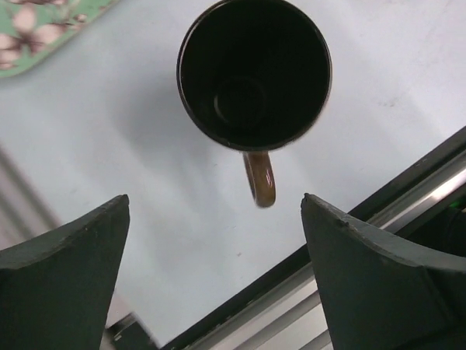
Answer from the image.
Give the along-axis distance from the fingertip plane to the green floral tray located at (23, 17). 0.127 m
Could you estimate how far the mug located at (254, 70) is from the fingertips of the gripper? 0.095 m
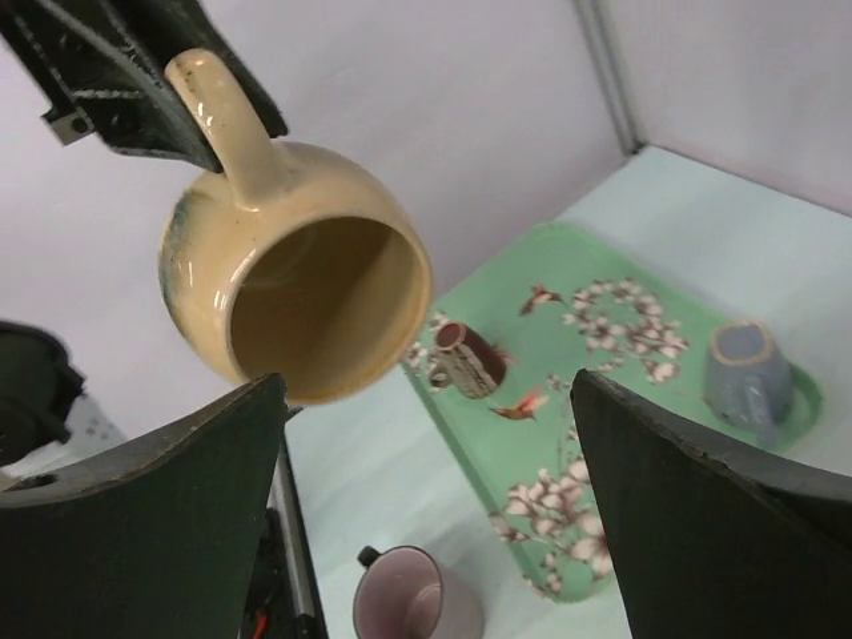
Give the along-axis distance from the fingertip plane to the beige mug located at (297, 272). 0.086 m
